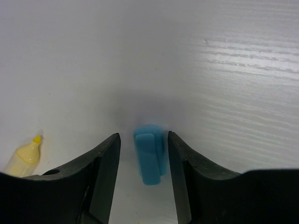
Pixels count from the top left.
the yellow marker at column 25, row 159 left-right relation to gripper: Left.
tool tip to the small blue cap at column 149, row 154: 0.6 inches.
